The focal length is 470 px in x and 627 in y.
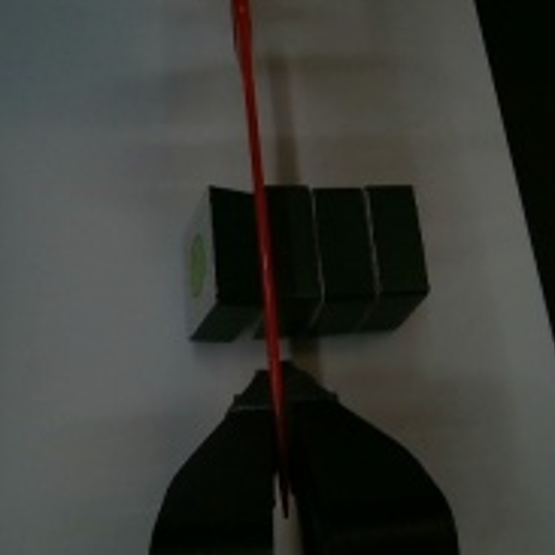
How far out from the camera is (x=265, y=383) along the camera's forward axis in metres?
0.125

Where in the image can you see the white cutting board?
[59, 386]

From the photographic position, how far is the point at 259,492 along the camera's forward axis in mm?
82

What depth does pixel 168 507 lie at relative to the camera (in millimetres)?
78

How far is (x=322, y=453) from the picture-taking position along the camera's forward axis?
0.301 ft

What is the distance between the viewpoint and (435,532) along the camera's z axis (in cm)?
7.2

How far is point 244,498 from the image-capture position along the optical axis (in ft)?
0.262

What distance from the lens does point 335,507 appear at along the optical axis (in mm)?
77

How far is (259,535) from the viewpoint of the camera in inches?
2.85
